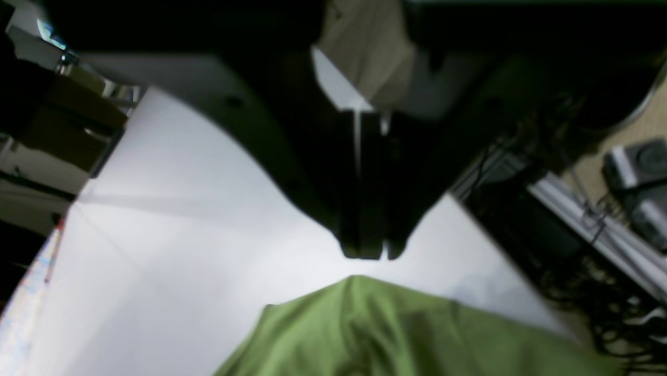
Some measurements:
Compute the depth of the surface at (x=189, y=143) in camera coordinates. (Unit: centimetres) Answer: 54.7 centimetres
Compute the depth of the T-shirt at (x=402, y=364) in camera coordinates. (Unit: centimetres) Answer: 16.1 centimetres
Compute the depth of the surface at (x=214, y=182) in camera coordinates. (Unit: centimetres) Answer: 43.0 centimetres
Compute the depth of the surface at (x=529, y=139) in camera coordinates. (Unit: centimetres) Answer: 94.5 centimetres
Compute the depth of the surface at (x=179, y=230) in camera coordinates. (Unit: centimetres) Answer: 44.2 centimetres
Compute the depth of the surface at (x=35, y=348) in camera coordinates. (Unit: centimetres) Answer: 70.1 centimetres
